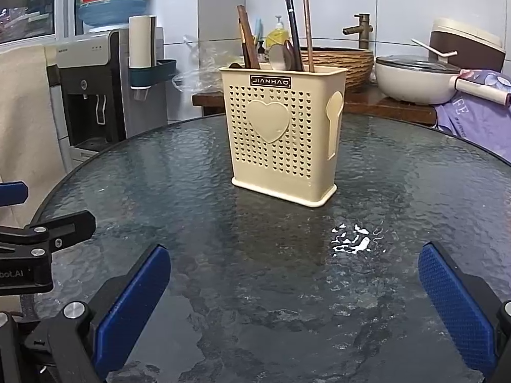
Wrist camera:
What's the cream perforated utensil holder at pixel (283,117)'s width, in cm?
Around 13.7cm across.
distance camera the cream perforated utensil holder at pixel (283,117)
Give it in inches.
I'd estimate 13.3in.
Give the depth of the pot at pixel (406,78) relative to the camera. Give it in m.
Somewhere near 0.840m.
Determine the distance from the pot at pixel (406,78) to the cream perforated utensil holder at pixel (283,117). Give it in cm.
Roughly 63.3cm in a straight line.
